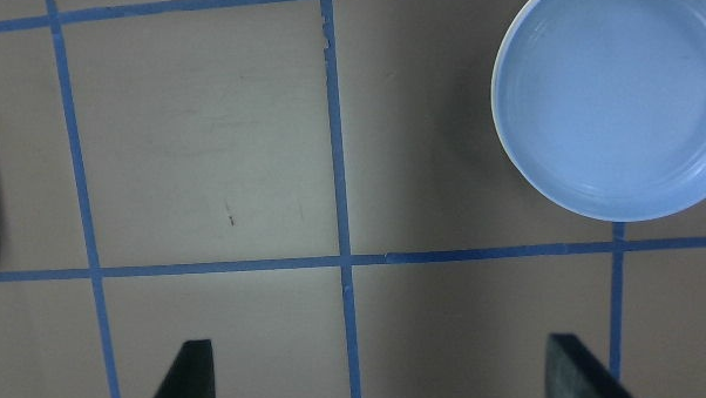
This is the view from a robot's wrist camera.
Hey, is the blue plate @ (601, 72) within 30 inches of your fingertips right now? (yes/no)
yes
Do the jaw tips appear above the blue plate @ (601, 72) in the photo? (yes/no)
no
